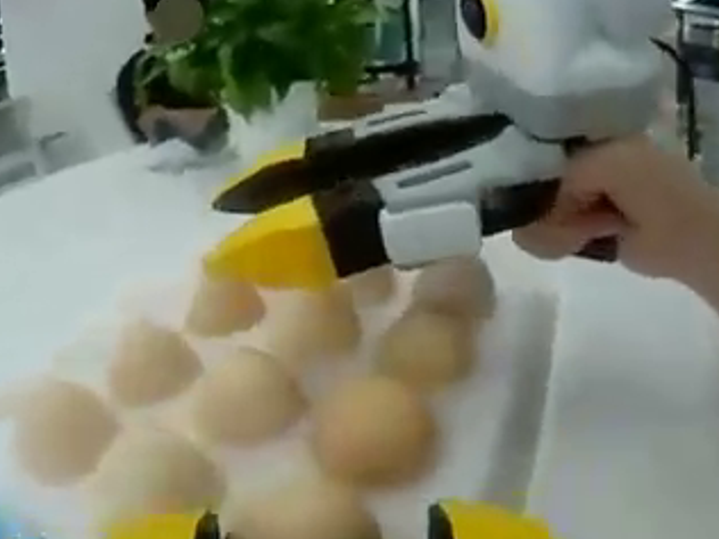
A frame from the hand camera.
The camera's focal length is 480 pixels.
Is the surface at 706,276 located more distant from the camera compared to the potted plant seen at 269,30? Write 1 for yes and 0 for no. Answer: 0
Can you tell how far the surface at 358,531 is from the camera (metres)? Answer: ~0.098 metres
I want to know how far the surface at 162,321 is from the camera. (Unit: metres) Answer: ~0.237 metres
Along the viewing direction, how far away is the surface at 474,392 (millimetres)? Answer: ~181 millimetres
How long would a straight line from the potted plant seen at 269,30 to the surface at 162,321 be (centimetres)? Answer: ~48.8 centimetres
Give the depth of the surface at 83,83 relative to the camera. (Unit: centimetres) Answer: ~269.1 centimetres
